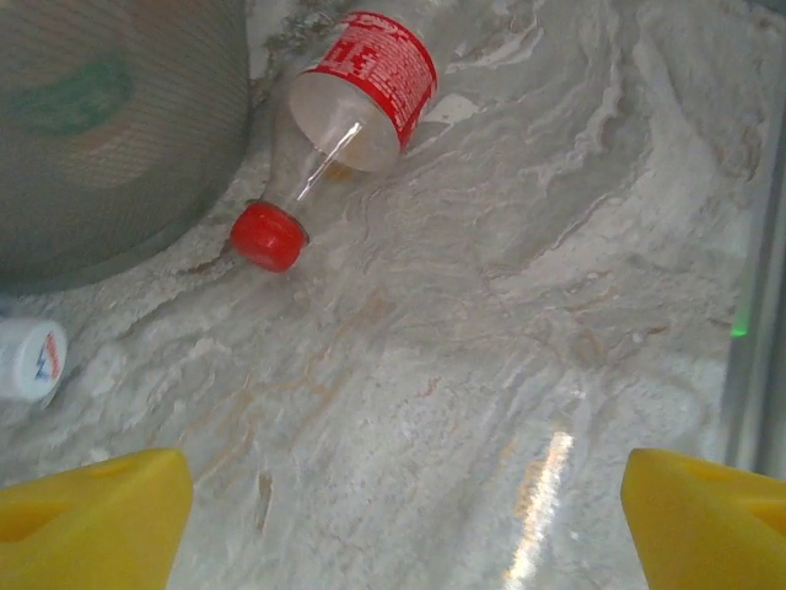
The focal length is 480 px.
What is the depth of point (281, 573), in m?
0.20
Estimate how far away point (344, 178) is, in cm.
26.7
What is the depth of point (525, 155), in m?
0.29
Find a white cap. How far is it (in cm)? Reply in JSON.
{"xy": [33, 344], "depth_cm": 17.9}
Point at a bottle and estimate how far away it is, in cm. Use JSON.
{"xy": [350, 111], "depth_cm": 21.7}
